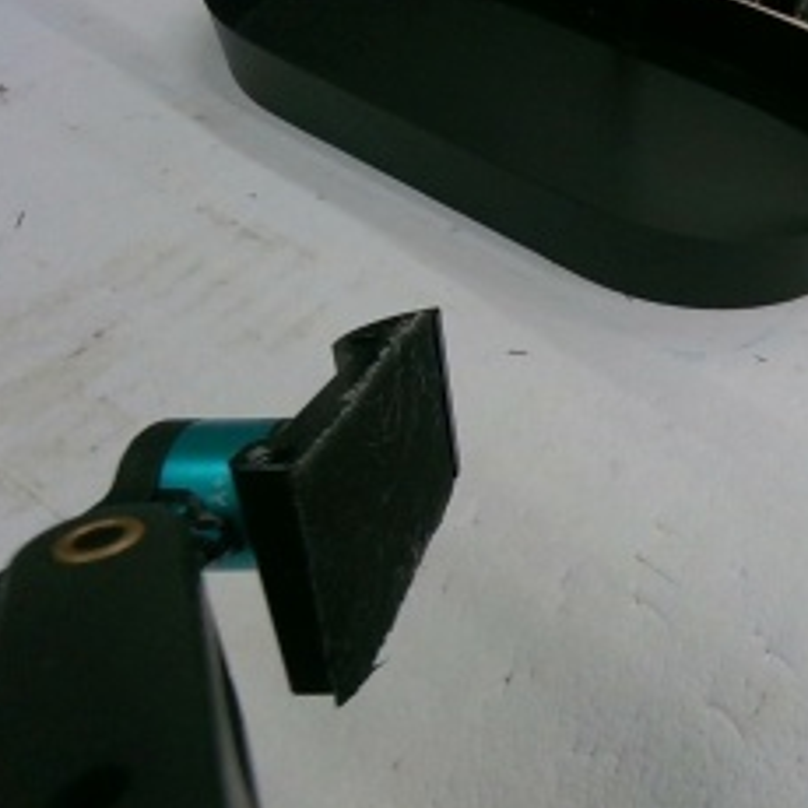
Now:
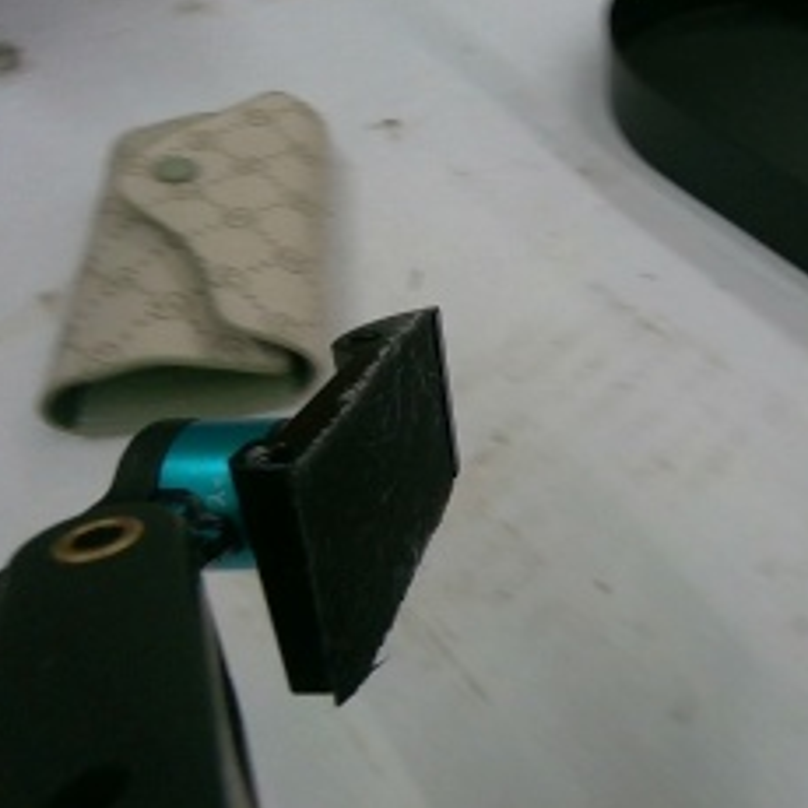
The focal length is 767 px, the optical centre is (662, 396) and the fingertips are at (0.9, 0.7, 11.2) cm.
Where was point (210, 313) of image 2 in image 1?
out of view
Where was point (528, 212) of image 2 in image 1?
[140, 154]
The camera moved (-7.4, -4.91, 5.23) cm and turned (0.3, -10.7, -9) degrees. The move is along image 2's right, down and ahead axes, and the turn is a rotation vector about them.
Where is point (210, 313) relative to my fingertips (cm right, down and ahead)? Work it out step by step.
In image 1: out of view, so can't triangulate
Estimated depth: about 19.4 cm
Right of the camera = (x - centre x) * depth / focal length = (210 - 662) * 19.4 / 767 = -11.4 cm
Down from the camera = (y - centre y) * depth / focal length = (313 - 396) * 19.4 / 767 = -2.1 cm
From the fingertips = (right, down, depth) - fingertips = (-11.4, -2.1, 19.4) - (0.9, 0.7, 11.2) = (-12.3, -2.8, 8.2) cm
If I closed now, would that point be between the fingertips? no
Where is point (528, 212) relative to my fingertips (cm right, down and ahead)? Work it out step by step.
In image 1: (140, 154)
Lens distortion: small
Corrected for the turn = (140, 154) rotated by (-0.3, 10.7, 9) degrees = (366, 120)
Shift in x = 366 - 528 = -162 px
Pixels from centre = 366 - 662 = -296 px
Depth = (focal length * move right - pixels from centre * move ahead) / shift = (767 * (-7.4) - (-296) * 5.23) / (-162) = (-5675.8 - (-1548.08)) / (-162) = -4127.72 / (-162) = 25.5 cm
Right of the camera = (x - centre x) * depth / focal length = (528 - 662) * 25.5 / 767 = -4.5 cm
Down from the camera = (y - centre y) * depth / focal length = (212 - 396) * 25.5 / 767 = -6.1 cm
From the fingertips = (right, down, depth) - fingertips = (-4.5, -6.1, 25.5) - (0.9, 0.7, 11.2) = (-5.4, -6.8, 14.3) cm
If I closed now, would that point be between the fingertips? no
